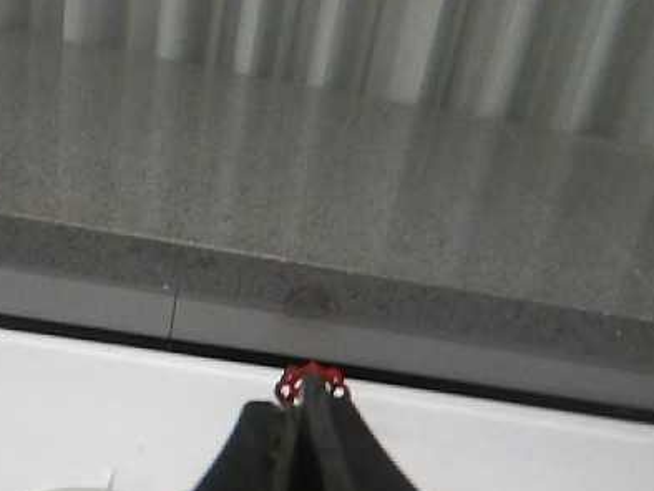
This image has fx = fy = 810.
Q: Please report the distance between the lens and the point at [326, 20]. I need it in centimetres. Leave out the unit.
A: 110.9
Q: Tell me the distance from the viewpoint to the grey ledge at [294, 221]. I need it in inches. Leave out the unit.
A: 25.9
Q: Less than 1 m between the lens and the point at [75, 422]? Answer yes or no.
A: yes
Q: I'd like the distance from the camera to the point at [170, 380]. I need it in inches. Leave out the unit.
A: 23.1
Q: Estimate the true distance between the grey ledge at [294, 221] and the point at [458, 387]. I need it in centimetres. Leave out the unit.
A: 18.6
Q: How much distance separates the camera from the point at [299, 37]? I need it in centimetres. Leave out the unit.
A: 114.3
